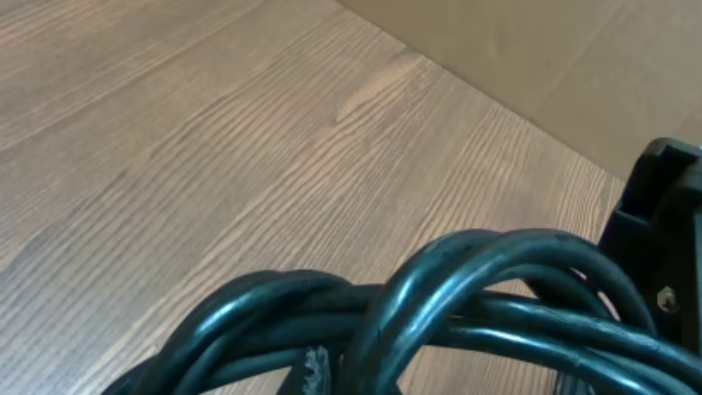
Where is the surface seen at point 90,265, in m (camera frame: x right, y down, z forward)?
(-0.229, 0.059, 0.491)

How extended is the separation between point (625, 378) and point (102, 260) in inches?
19.20

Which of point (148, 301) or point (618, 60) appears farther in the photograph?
point (618, 60)

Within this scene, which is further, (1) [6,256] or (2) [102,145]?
(2) [102,145]

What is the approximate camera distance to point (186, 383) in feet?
0.287

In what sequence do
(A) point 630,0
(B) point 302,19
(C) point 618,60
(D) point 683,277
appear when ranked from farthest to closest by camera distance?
1. (B) point 302,19
2. (C) point 618,60
3. (A) point 630,0
4. (D) point 683,277

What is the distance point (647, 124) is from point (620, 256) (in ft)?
2.355

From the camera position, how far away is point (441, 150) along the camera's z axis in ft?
2.500

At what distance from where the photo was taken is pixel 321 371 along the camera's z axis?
0.274 ft

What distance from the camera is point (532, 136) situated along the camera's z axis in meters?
0.861

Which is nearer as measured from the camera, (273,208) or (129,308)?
(129,308)

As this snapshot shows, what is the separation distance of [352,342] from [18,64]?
0.655m

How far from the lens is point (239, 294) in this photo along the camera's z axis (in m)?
0.093

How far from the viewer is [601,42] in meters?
0.767

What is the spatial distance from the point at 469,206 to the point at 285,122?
0.255 m

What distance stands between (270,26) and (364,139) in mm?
235

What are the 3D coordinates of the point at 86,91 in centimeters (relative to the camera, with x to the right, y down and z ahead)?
(-29.3, -11.7, 61.2)

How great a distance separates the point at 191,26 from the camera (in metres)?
0.742

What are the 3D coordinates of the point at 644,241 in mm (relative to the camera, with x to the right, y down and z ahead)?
(94, 14, 179)

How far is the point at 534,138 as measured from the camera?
860 mm

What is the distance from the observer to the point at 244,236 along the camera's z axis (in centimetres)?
56.7

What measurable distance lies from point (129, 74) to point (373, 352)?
0.648 m

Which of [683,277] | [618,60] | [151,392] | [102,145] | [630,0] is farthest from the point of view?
[618,60]
